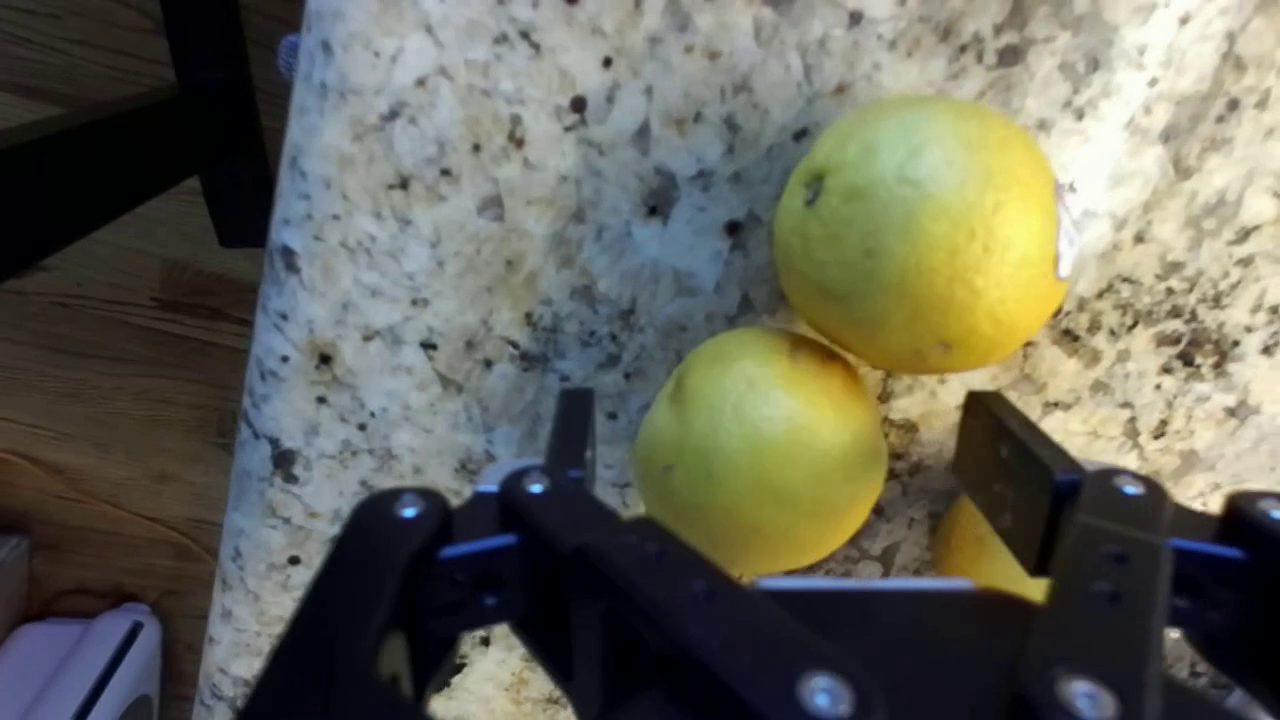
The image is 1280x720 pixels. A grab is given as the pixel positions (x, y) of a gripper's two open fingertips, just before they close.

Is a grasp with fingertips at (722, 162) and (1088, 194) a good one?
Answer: Yes

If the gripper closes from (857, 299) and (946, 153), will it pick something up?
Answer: No

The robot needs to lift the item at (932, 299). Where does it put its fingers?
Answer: [[795, 369], [1023, 64]]

